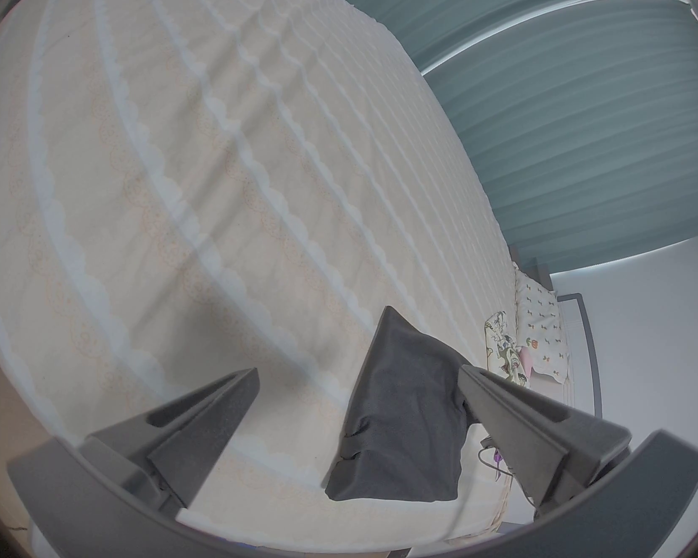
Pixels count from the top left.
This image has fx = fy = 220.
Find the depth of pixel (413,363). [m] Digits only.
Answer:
0.236
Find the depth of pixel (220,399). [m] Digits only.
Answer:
0.067
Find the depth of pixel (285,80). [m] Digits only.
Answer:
0.198
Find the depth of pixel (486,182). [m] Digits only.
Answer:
1.279
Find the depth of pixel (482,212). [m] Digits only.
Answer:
0.843
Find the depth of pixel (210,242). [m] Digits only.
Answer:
0.136
